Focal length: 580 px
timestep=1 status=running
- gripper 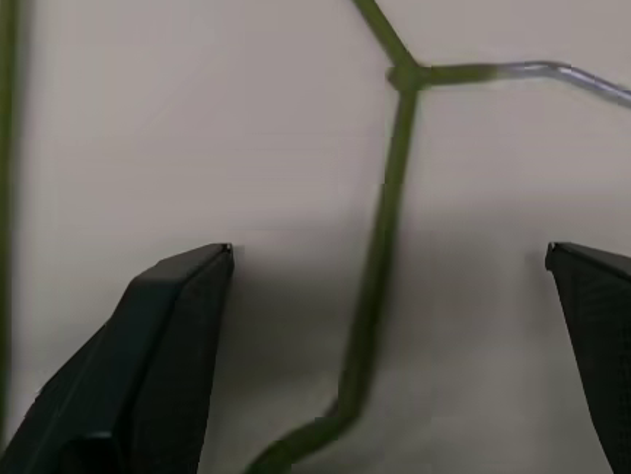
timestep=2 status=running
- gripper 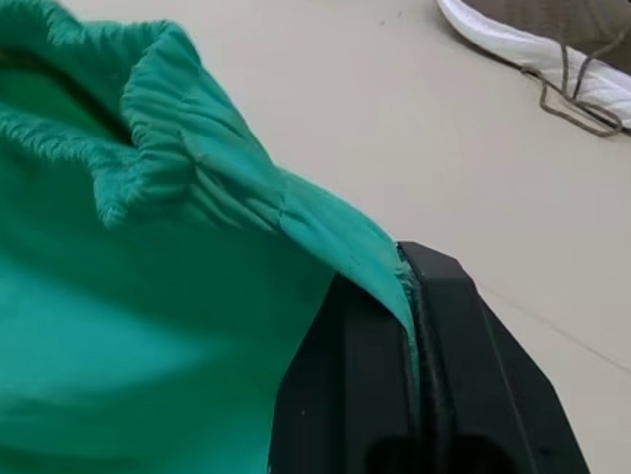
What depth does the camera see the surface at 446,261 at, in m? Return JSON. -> {"value_m": 0.079}
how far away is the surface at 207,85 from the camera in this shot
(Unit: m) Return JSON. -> {"value_m": 0.078}
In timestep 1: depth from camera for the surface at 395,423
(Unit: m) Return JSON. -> {"value_m": 0.101}
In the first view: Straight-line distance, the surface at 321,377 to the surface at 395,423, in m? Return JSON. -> {"value_m": 0.015}
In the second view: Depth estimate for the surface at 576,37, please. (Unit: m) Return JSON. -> {"value_m": 0.459}
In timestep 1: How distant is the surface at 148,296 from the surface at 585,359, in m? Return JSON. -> {"value_m": 0.067}
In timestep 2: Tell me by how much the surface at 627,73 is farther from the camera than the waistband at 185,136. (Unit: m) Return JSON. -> {"value_m": 0.379}
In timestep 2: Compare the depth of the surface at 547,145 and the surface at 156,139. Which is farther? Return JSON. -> {"value": "surface at 547,145"}
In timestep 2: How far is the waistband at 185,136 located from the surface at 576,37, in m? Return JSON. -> {"value_m": 0.476}
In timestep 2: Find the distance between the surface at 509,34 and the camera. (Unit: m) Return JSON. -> {"value_m": 0.491}
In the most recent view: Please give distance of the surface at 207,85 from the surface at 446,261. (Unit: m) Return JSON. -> {"value_m": 0.041}
